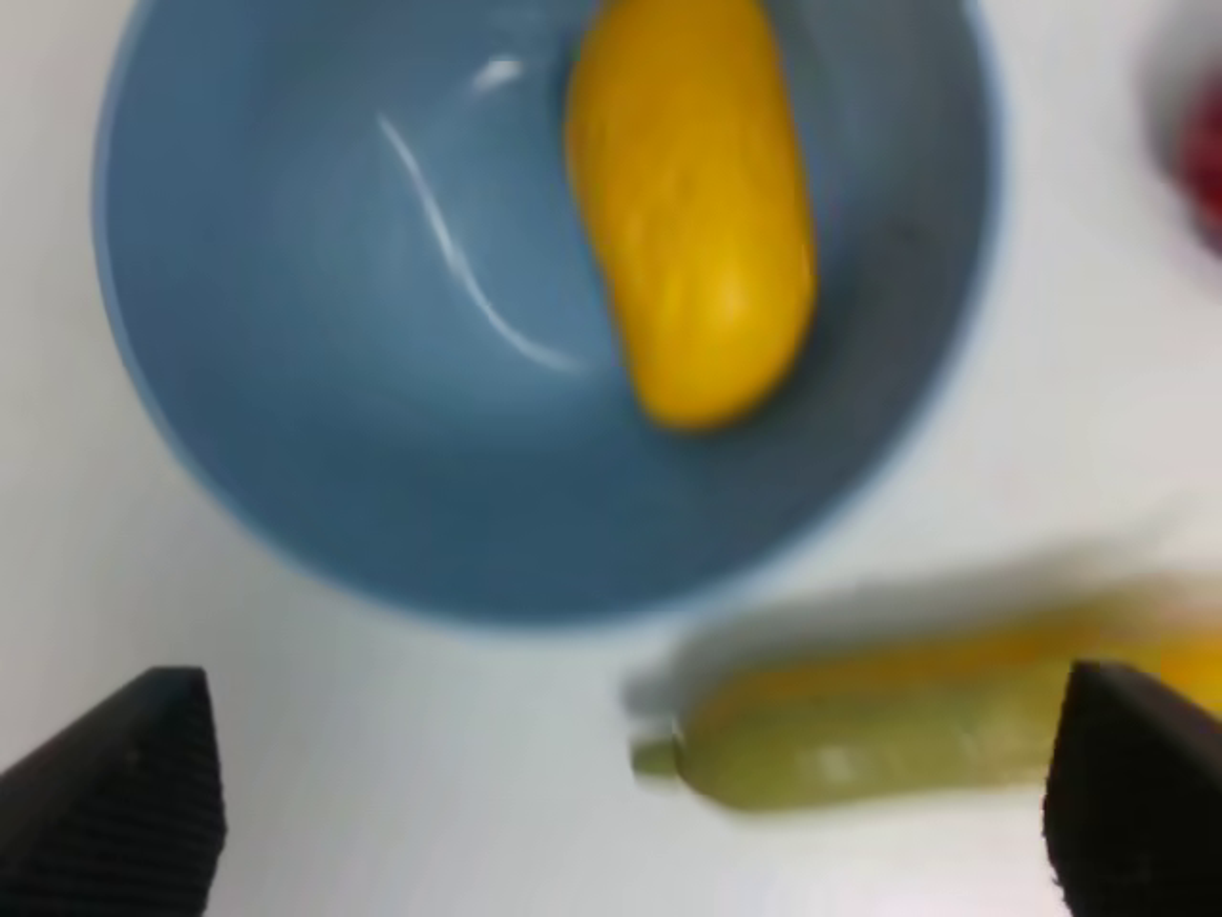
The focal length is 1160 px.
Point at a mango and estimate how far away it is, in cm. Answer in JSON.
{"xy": [694, 201], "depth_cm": 27.5}
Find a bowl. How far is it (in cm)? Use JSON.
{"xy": [270, 381], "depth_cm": 30.4}
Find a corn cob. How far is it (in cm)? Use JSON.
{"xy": [936, 719], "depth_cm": 30.8}
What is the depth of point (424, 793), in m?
0.360
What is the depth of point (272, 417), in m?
0.297
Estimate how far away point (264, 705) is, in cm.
36.1
